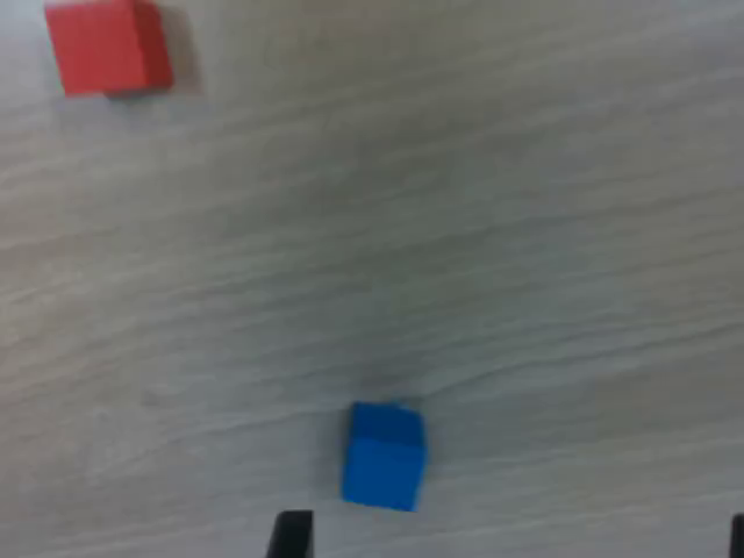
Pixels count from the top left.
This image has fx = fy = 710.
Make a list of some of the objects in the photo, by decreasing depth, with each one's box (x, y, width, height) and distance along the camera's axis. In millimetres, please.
blue cube: [342, 402, 85, 110]; 234 mm
red cube: [45, 0, 128, 96]; 201 mm

